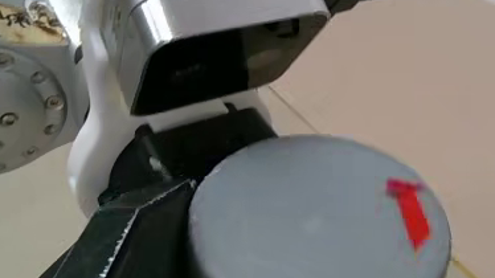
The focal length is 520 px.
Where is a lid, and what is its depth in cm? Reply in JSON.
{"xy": [320, 236], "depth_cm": 9.0}
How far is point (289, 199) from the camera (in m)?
0.096
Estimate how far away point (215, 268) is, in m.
0.084
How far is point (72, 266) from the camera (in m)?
0.064
